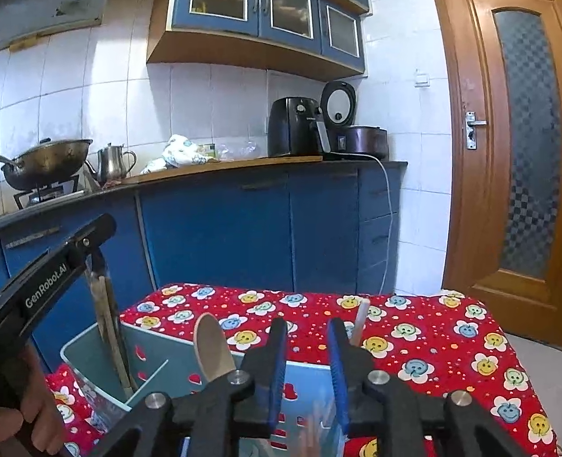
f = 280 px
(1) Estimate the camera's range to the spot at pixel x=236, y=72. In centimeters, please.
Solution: About 120.5 cm.
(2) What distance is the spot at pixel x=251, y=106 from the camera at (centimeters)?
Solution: About 129.6 cm.
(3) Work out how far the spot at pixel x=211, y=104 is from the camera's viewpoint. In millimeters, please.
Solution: About 1164 mm.
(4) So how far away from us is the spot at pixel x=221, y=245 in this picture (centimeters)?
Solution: About 75.4 cm.
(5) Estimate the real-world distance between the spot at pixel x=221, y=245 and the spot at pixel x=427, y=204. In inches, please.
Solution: About 41.8 in.
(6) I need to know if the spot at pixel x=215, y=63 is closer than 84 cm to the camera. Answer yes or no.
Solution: No.
